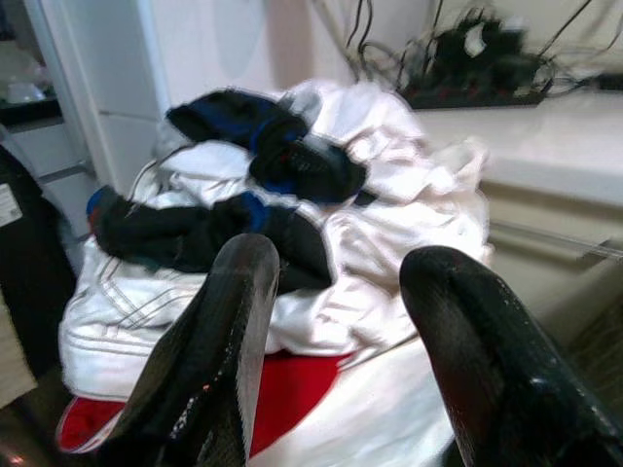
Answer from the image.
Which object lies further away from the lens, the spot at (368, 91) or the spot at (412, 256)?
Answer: the spot at (368, 91)
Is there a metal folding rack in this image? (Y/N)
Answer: N
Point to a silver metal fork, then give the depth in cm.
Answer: There isn't a silver metal fork in this view.
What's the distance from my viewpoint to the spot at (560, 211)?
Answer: around 44.4 cm
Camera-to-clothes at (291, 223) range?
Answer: around 21.5 cm
